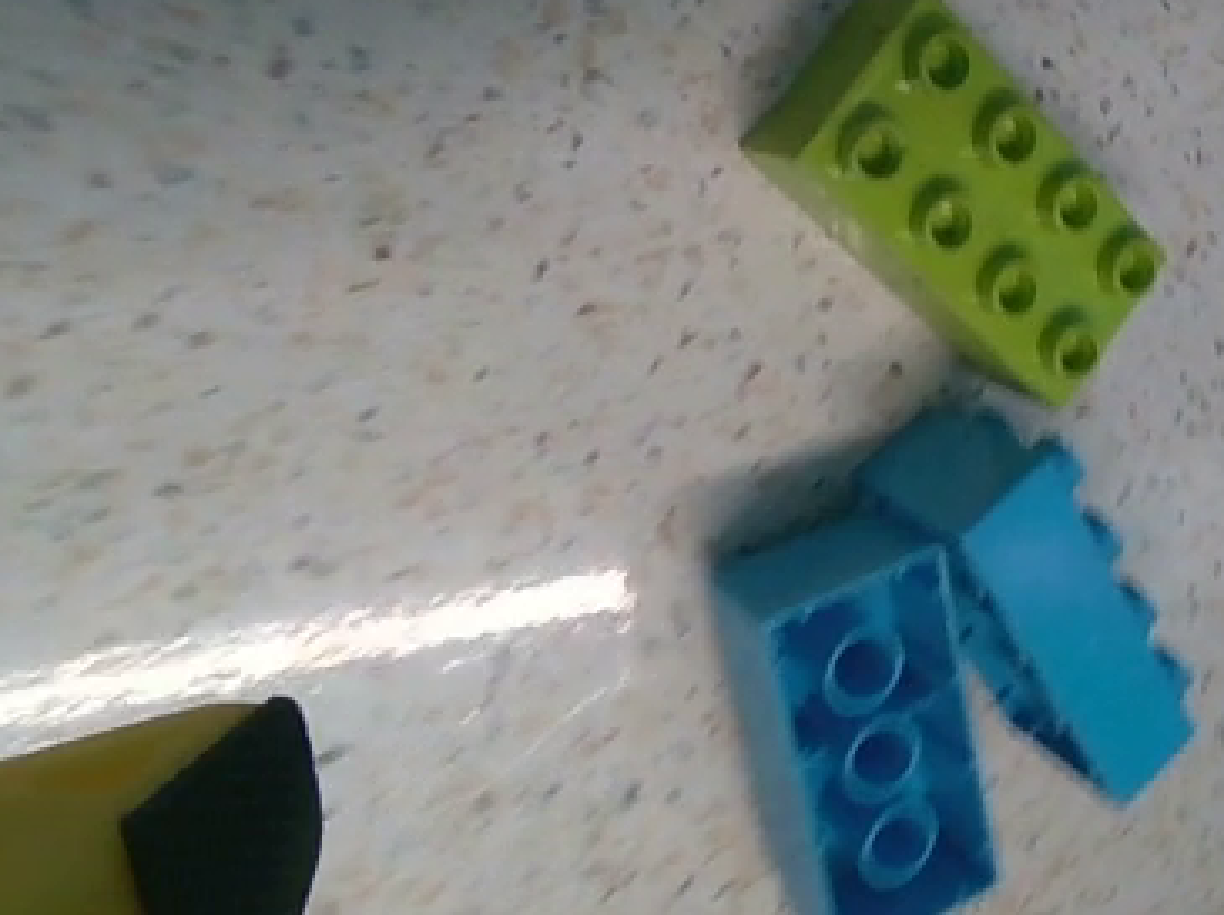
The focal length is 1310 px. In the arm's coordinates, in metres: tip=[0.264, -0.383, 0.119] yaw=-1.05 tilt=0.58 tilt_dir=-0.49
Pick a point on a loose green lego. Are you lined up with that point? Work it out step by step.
Loose green lego: pixel (957, 192)
Where the gripper would land: (441, 429)
Error right in the picture ≈ 0.068 m
Error up in the picture ≈ 0.032 m
Picture right, in the arm's axes = (cos(yaw), sin(yaw)) = (cos(-1.05), sin(-1.05)) = (0.498, -0.867)
Picture up, in the arm's axes = (-sin(yaw), cos(yaw)) = (0.867, 0.498)
Move = error right × picture right + error up × picture up = 0.068 × (0.498, -0.867) + 0.032 × (0.867, 0.498) = (0.062, -0.043) m
Goal = tip + move = (0.264, -0.383) + (0.062, -0.043) = (0.326, -0.426) m
Distance to move = √(0.062² + (-0.043)²) = 0.075 m
Lined up (within 0.02 m)? 0.075 ≥ 0.02, so no
